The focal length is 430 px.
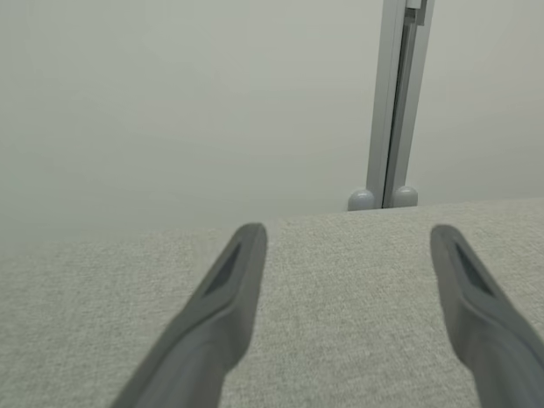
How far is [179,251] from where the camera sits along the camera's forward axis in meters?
0.275

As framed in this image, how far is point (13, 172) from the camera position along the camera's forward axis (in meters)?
0.560

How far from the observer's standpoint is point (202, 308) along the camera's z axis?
0.267ft

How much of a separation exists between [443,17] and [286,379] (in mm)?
507

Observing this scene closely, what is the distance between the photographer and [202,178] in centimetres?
58.2

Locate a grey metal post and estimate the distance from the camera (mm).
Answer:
(406, 54), 542 mm

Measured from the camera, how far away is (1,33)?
49.2 cm

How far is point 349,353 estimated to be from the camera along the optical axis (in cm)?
17.8

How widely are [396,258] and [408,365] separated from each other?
0.086 metres

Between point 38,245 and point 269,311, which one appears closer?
point 269,311

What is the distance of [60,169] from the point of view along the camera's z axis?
56.3 centimetres

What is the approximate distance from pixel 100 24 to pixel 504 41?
1.614 ft

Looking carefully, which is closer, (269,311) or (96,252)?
(269,311)

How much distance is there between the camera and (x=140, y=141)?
55.5 centimetres

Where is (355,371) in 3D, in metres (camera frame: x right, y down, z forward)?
(0.033, 0.068, 0.169)

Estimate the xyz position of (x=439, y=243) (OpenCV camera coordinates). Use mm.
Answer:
(38, 9, 92)

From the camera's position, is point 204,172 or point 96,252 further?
point 204,172

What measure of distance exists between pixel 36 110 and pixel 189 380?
0.537 m
